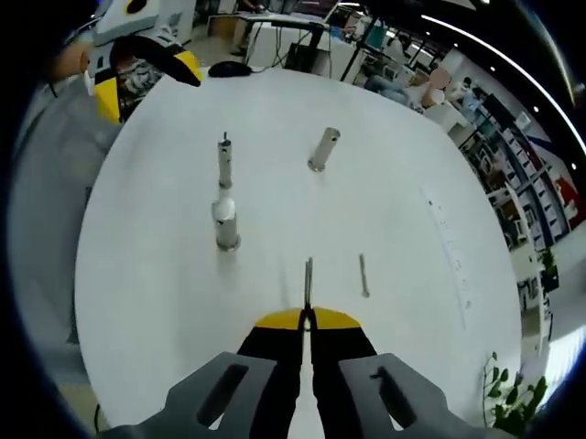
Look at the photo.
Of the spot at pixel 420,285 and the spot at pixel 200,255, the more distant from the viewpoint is the spot at pixel 420,285.
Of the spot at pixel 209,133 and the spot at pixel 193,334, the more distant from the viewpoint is the spot at pixel 209,133.
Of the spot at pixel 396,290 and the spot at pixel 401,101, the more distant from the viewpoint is the spot at pixel 401,101.
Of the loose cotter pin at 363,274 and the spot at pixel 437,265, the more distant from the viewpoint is the spot at pixel 437,265.
